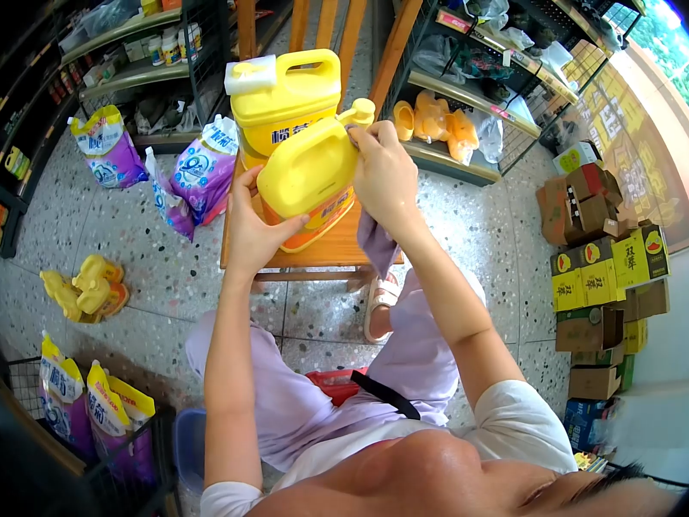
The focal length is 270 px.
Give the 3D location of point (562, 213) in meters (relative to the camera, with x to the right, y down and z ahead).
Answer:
(1.215, -0.259, 1.085)

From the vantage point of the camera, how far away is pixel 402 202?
0.944ft

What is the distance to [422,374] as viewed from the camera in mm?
487

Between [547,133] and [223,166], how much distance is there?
7.068ft

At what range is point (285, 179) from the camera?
0.926 ft

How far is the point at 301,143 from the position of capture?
0.264 meters

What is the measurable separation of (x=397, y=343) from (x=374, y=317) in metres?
0.286

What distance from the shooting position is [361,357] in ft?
2.875

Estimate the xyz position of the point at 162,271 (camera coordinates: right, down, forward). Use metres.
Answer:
(-0.670, 0.043, 0.809)

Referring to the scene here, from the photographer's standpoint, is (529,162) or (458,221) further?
(529,162)

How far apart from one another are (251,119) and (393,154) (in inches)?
8.93

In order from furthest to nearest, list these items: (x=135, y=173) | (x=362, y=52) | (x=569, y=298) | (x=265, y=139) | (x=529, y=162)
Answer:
(x=529, y=162) > (x=362, y=52) > (x=569, y=298) > (x=135, y=173) > (x=265, y=139)

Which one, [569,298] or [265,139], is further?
[569,298]

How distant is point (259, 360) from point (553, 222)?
5.242 ft

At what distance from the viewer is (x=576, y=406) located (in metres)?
0.961

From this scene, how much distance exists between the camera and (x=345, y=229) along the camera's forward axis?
517mm

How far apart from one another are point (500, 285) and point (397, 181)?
1076mm

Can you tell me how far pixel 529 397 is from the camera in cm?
19.3

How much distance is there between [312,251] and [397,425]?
0.338 metres

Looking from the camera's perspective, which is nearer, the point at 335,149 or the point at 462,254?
the point at 335,149

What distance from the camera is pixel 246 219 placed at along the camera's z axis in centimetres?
30.4

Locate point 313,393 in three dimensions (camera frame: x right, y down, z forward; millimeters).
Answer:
(-65, 280, 497)

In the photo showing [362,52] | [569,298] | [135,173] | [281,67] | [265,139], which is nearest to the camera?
[281,67]
